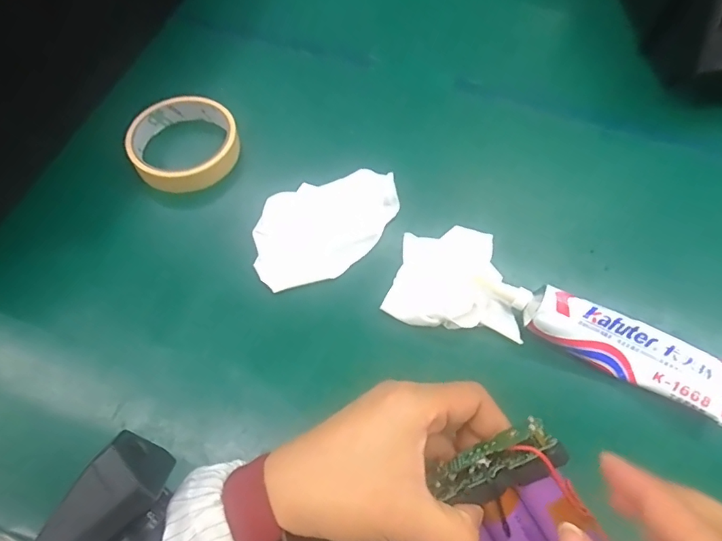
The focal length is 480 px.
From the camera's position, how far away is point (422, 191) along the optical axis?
39.7cm

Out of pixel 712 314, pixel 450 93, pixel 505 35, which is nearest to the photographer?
pixel 712 314

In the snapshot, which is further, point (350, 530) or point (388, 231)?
point (388, 231)

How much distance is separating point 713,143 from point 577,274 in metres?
0.19

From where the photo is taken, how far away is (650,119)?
1.475 ft

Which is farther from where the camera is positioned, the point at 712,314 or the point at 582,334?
the point at 712,314

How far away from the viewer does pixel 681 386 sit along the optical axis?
0.30m

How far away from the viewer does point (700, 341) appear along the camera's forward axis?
13.24 inches

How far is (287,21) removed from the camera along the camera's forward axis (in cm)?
52.1

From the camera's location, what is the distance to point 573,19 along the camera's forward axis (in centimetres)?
52.3

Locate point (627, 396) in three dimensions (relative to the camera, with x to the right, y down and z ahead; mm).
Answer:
(178, 86, 320)

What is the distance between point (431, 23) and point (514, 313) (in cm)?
32.8

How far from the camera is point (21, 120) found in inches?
18.72

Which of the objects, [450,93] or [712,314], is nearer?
[712,314]

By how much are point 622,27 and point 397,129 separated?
0.873 ft

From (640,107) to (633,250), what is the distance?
6.30 inches

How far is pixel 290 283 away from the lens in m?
0.35

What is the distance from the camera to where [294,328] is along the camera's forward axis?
1.091 ft

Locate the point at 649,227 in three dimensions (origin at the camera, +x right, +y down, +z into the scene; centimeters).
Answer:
(22.2, -3.0, 38.5)

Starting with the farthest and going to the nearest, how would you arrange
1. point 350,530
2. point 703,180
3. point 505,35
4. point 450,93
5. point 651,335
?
point 505,35, point 450,93, point 703,180, point 651,335, point 350,530

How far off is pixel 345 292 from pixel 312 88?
21.6cm

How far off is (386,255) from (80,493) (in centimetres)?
24.7

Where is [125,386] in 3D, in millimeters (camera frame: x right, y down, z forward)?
(-156, 77, 305)
